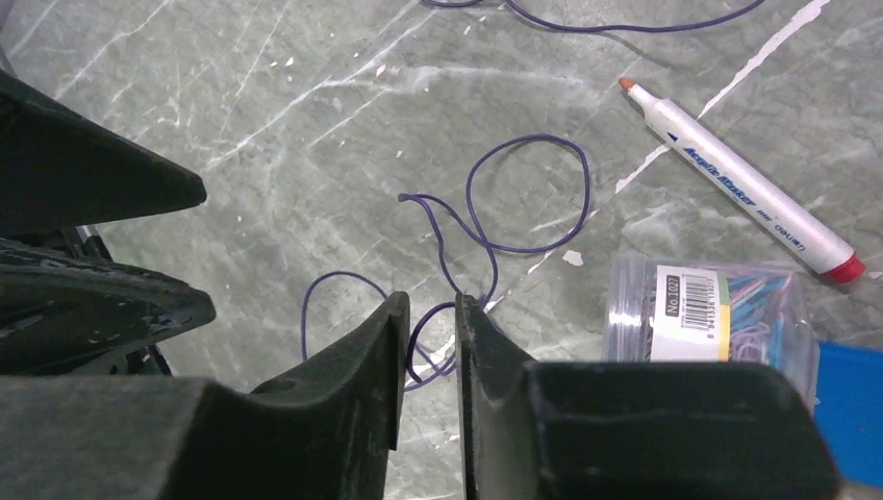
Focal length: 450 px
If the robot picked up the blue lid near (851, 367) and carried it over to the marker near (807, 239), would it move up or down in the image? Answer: up
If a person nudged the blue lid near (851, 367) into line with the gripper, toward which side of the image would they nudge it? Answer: left
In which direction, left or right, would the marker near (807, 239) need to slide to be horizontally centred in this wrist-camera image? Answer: left
